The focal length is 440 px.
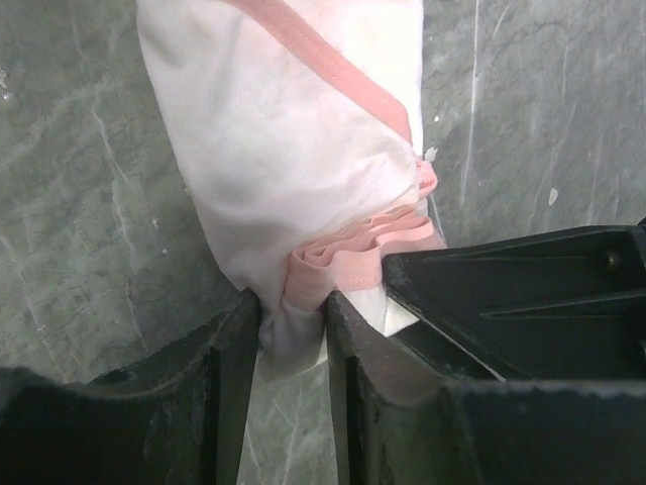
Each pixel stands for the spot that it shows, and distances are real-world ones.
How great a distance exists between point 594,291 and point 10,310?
17.2cm

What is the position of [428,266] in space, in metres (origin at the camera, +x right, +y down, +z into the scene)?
(0.037, 0.008, 0.154)

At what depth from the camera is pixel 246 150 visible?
0.132 metres

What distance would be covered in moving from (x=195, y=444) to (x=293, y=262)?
7.3 cm

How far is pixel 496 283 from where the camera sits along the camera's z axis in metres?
0.148

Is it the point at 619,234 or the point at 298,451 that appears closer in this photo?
the point at 619,234

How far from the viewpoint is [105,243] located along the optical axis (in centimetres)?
12.1

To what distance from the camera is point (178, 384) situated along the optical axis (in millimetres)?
68

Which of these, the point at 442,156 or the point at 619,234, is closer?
the point at 619,234

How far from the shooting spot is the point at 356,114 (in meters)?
0.145

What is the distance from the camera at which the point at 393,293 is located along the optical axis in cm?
15.5

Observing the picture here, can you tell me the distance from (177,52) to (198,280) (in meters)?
0.068

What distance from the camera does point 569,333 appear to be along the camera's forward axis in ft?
0.454

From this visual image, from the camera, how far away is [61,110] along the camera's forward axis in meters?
0.109

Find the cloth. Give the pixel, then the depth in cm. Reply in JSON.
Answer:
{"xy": [294, 152], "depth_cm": 13.8}

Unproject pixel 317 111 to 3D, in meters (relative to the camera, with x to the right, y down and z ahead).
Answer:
(-0.002, -0.042, 0.139)

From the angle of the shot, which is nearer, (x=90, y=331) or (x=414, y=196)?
(x=90, y=331)

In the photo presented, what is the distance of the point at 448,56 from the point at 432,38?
12 mm
